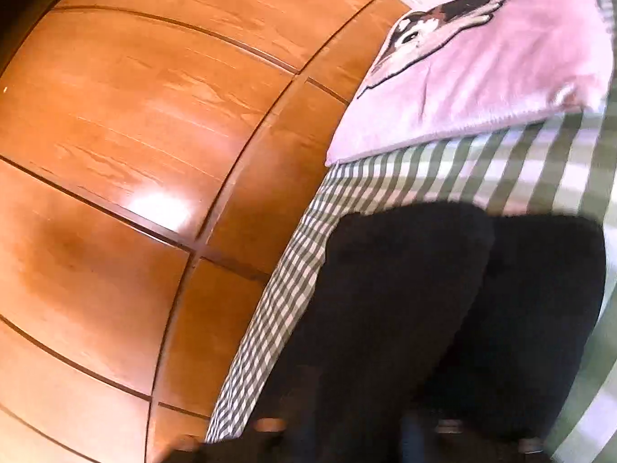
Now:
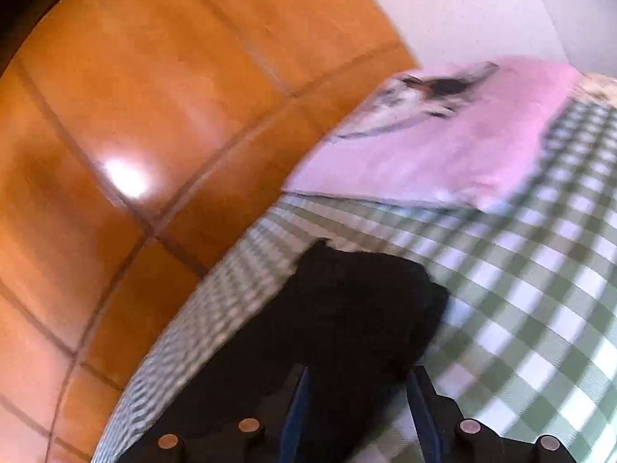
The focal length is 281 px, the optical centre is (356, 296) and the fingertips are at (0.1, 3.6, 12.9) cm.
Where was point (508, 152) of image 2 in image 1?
[588, 34]
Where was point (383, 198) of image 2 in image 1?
[452, 130]
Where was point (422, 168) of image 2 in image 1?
[492, 77]
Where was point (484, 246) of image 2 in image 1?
[608, 153]
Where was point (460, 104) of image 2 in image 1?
[493, 8]
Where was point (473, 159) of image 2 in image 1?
[556, 49]
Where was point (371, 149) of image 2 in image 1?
[413, 82]
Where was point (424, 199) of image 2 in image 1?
[508, 114]
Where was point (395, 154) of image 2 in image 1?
[447, 75]
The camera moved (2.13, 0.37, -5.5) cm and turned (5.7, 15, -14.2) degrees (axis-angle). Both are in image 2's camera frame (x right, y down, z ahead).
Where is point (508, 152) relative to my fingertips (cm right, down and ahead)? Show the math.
In image 1: (588, 34)
Lens distortion: too large to triangulate
Depth by eye ≈ 15.0 cm
Right of the camera ≈ 10.2 cm
Down from the camera ≈ -9.7 cm
Offset = (right, down, depth) - fingertips = (10.2, -9.7, 15.0) - (0.1, 3.6, 12.9) = (10.1, -13.3, 2.1) cm
Between the fingers? no
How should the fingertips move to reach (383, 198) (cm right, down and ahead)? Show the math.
In image 1: (452, 130)
Lens distortion: too large to triangulate
Depth by eye ≈ 24.4 cm
Right of the camera ≈ 2.4 cm
Down from the camera ≈ -8.9 cm
Offset = (right, down, depth) - fingertips = (2.4, -8.9, 24.4) - (0.1, 3.6, 12.9) = (2.3, -12.5, 11.5) cm
Between the fingers? no
